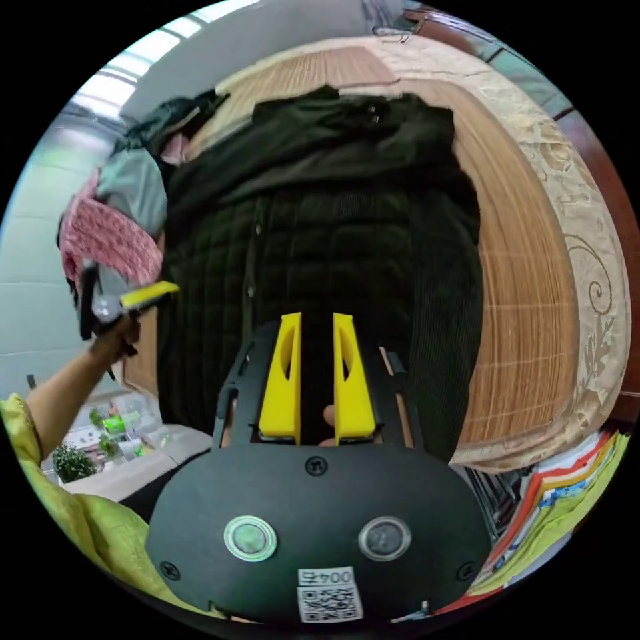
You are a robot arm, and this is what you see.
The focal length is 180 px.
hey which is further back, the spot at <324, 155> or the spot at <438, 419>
I'd go with the spot at <324, 155>.
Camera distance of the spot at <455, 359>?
About 166 mm.
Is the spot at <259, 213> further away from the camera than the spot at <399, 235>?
yes
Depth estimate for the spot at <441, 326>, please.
I'd estimate 177 mm.
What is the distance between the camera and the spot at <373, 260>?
It's about 204 mm away.
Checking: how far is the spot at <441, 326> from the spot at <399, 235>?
About 116 mm.
